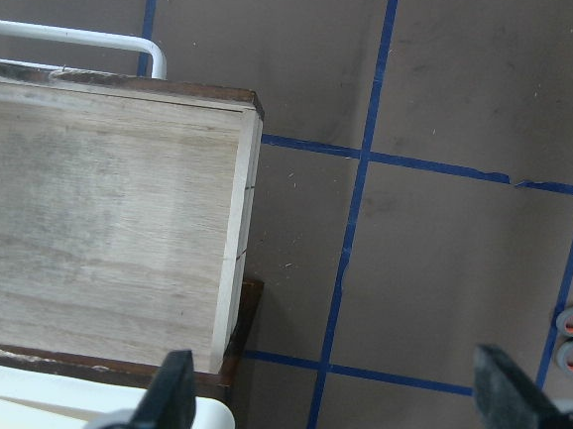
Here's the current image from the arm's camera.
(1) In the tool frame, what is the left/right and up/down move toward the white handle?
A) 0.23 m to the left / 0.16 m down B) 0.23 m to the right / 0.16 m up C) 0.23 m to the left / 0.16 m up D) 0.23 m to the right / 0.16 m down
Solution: C) 0.23 m to the left / 0.16 m up
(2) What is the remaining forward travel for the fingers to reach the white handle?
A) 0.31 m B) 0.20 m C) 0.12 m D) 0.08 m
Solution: B) 0.20 m
